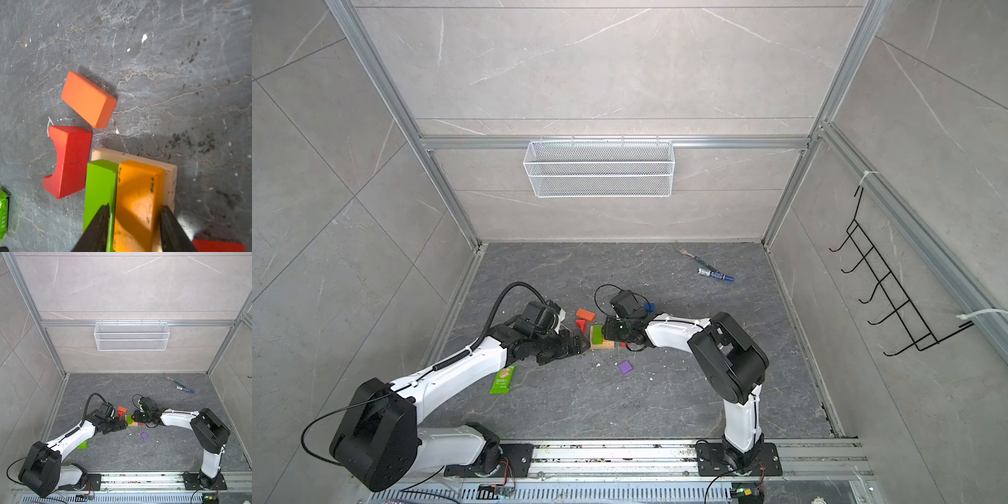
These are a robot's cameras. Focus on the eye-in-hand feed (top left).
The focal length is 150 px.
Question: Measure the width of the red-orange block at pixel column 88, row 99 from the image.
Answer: About 3.2 cm across.

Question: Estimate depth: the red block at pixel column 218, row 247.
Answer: 8.8 cm or so.

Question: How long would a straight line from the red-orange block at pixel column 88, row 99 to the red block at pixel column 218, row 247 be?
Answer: Estimated: 13.8 cm.

